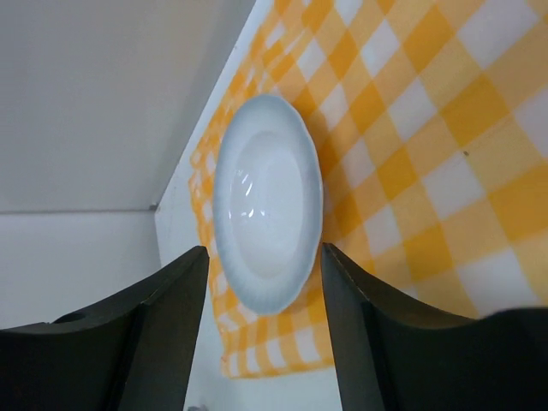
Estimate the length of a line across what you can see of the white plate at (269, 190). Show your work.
True size ~ 16.8 cm
Edge pixels: (268, 95), (268, 313)
Apparent size = 313 - 95 = 218 px
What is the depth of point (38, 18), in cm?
34.1
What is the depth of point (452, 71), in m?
0.16
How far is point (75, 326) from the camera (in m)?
0.06
